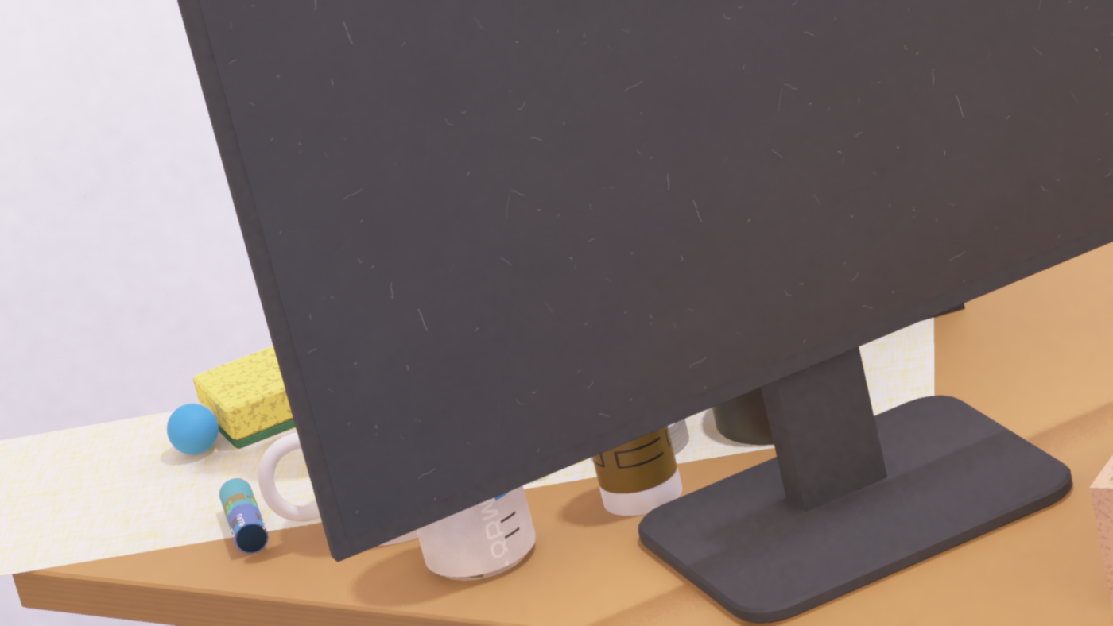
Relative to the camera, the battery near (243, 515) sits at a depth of 2.63 m.
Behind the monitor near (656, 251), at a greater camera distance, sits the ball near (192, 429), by 0.37 m.
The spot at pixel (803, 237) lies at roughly 2.42 m from the camera.
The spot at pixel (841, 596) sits 2.41 m from the camera.
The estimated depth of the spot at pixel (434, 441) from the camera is 2.36 m.
